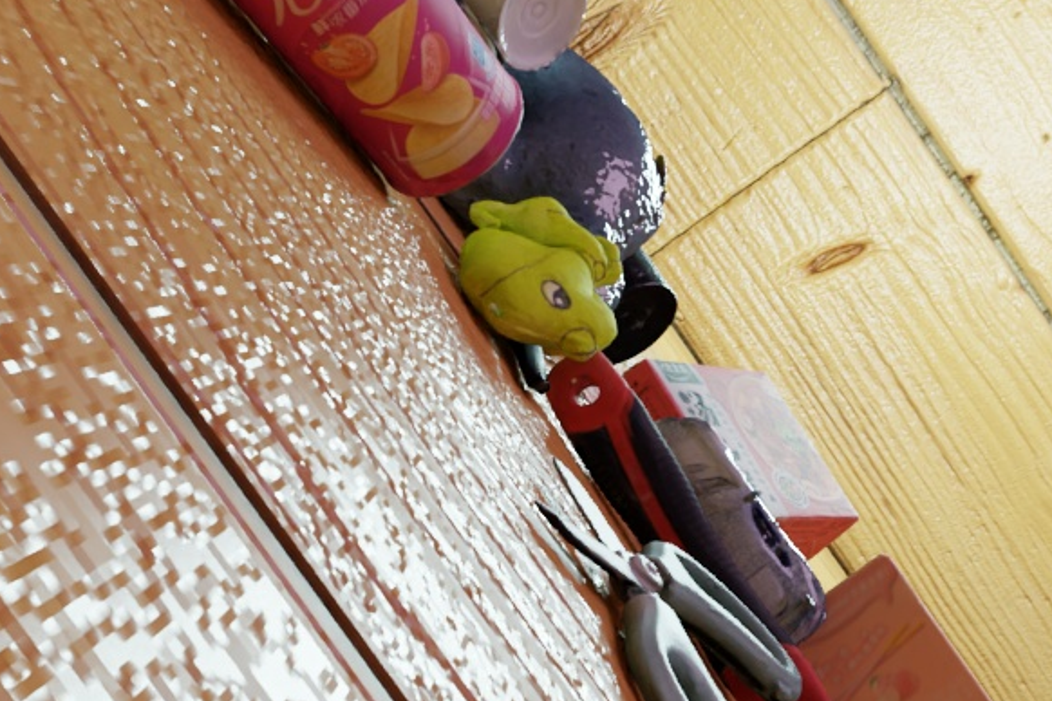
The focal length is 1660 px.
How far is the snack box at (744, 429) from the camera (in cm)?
86.6
